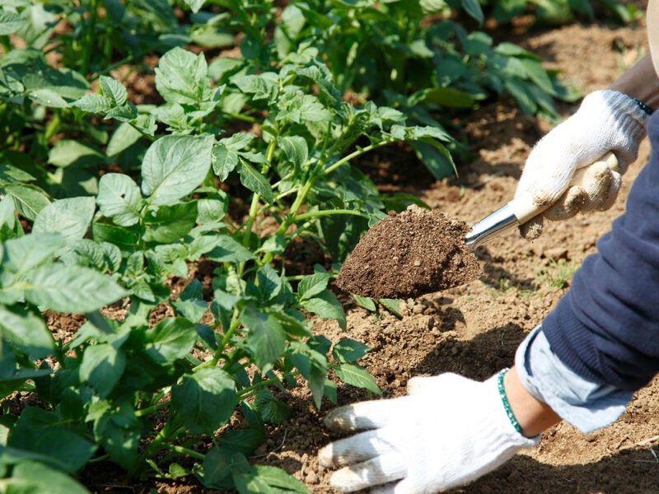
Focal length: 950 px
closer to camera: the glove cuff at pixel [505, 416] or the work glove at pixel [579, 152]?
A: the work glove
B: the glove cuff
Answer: B
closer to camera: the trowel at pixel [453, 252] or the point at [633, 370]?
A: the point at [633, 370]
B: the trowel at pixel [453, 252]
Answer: A
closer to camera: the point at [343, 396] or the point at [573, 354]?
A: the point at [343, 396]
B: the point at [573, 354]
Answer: B
